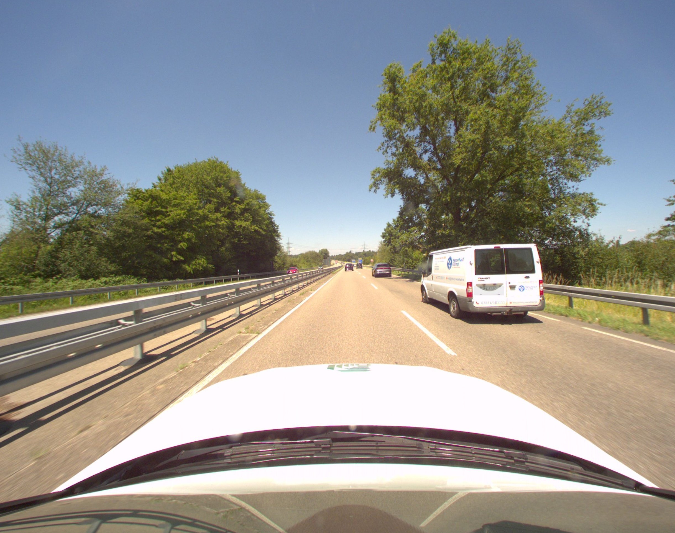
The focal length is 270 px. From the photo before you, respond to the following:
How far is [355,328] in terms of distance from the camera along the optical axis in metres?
6.31

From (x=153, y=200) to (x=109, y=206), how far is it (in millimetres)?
4349

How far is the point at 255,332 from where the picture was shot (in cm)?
612

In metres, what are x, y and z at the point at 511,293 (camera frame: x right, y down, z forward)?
(3.63, 0.57, 5.49)

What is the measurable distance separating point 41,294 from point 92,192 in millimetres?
11144

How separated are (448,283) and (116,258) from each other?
25.1 meters

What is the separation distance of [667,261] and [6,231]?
41.0 meters

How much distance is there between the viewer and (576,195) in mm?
16365

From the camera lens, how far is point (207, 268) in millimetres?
29230

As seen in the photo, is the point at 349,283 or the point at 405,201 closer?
the point at 349,283

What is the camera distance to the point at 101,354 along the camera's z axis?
351cm

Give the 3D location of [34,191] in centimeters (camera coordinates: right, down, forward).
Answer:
(-2015, -494, 1852)

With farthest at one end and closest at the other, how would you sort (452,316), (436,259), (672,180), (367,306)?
(672,180) → (367,306) → (436,259) → (452,316)

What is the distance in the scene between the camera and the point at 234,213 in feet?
118

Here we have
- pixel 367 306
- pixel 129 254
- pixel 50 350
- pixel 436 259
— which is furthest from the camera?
pixel 129 254

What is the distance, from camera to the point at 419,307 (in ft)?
29.9

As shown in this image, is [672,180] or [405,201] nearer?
[405,201]

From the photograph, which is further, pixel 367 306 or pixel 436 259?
pixel 367 306

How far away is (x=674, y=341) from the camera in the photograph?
4.72 meters

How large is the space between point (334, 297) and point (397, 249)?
3813 cm

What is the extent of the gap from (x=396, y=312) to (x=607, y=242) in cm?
1969

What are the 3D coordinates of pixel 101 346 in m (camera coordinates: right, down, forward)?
(-3.08, 1.03, 3.63)

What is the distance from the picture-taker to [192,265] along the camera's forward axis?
26.5m
